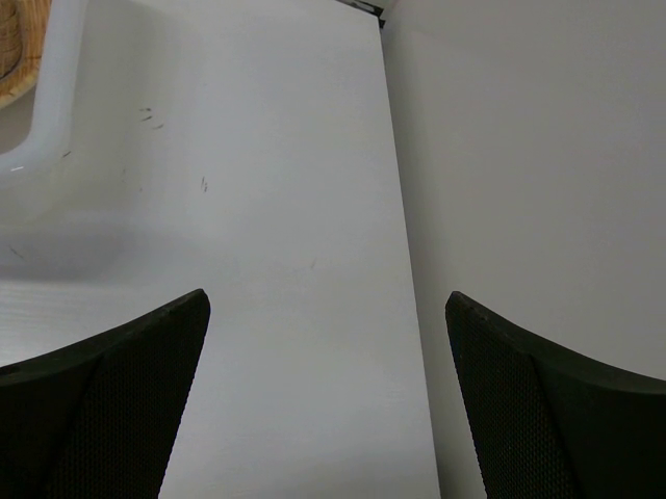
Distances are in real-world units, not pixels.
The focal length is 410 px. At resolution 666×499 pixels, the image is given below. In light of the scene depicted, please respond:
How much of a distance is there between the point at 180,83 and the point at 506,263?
38.2 centimetres

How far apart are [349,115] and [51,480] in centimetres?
50.0

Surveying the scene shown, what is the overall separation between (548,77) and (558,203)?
0.374 ft

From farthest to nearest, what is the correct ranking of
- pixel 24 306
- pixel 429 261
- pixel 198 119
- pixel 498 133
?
pixel 429 261
pixel 198 119
pixel 498 133
pixel 24 306

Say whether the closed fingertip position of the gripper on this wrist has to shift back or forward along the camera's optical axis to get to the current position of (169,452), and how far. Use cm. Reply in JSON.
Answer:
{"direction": "back", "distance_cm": 3.2}

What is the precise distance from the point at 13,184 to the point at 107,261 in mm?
122

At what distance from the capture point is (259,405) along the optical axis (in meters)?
0.341

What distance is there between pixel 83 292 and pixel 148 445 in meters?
0.267

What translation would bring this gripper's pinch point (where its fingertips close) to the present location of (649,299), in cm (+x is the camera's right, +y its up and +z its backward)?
(20.2, -1.5, -10.8)

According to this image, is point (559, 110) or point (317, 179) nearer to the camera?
point (559, 110)

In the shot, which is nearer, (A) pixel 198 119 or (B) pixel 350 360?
(B) pixel 350 360

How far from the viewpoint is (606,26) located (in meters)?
0.305

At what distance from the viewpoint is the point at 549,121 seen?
1.129 ft

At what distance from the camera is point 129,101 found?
402 mm

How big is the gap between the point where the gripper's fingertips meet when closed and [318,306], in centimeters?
25.4

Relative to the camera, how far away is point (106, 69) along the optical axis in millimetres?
406

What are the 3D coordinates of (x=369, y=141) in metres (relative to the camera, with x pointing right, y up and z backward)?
(0.035, 0.133, -0.519)

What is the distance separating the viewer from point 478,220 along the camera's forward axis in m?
0.415

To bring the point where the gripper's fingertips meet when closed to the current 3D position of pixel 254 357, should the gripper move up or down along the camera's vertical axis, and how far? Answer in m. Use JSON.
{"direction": "down", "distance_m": 0.077}

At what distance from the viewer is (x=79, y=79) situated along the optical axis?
38.9 cm

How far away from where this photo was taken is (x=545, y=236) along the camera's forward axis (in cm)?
33.6

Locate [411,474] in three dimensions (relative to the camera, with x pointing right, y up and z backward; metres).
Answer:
(0.063, -0.209, -0.371)

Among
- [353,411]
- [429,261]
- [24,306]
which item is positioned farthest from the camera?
[429,261]

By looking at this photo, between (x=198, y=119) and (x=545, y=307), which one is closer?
(x=545, y=307)

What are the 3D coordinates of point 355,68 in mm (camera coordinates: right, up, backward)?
(18, 249, -567)

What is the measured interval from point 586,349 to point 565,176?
0.135 metres

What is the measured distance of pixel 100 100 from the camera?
390 millimetres
